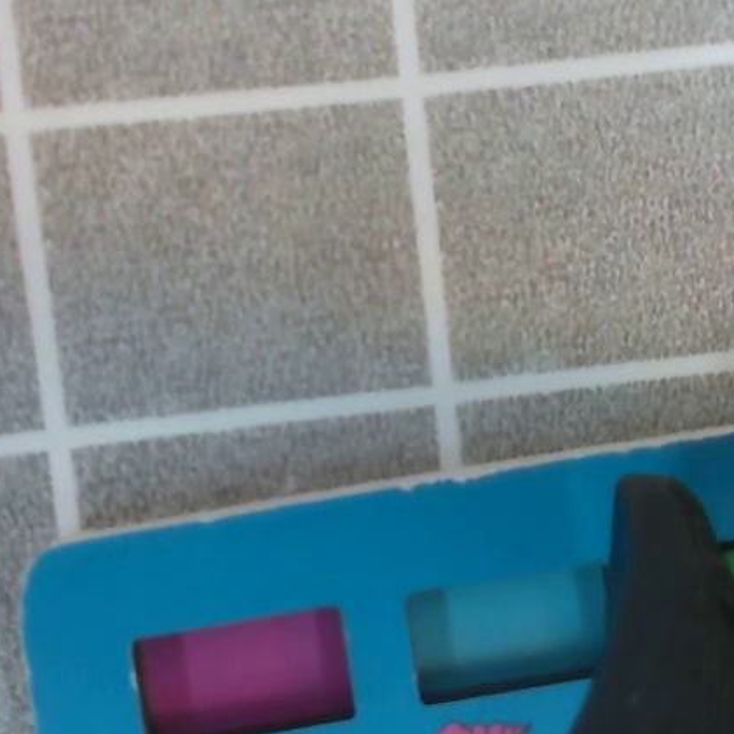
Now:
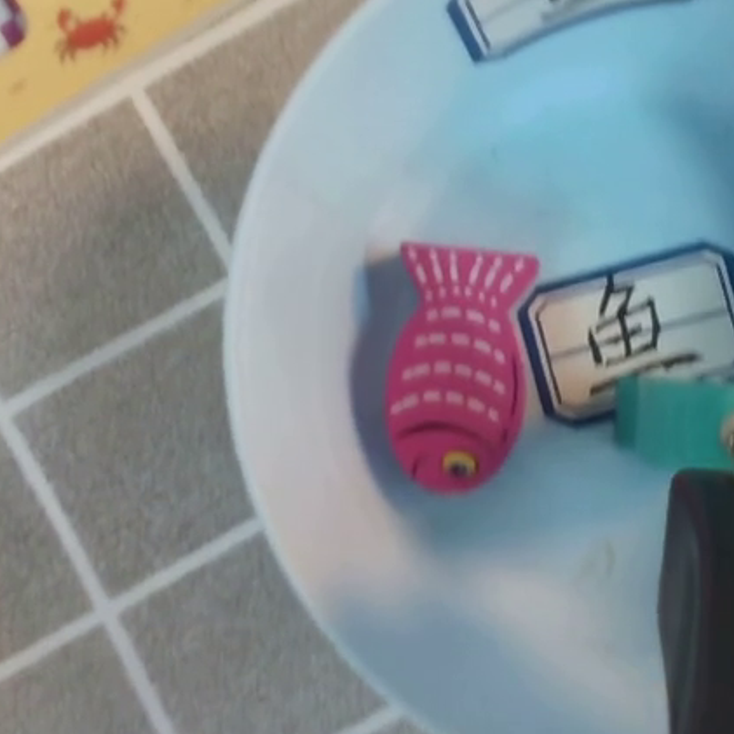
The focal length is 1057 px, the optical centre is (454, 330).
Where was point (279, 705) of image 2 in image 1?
out of view
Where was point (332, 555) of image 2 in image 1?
out of view
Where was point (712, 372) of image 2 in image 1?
out of view
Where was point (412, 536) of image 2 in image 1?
out of view
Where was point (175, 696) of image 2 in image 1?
out of view
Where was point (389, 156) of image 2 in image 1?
out of view
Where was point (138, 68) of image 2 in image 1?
out of view
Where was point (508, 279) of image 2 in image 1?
out of view
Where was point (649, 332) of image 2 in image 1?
out of view
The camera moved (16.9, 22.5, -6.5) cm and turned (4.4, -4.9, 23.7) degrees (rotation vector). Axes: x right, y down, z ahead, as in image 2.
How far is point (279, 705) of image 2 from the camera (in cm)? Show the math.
Match in image 1: out of view, so can't triangulate
Depth: about 18.0 cm
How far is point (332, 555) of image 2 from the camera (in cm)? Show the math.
Match in image 1: out of view, so can't triangulate
Depth: about 14.5 cm
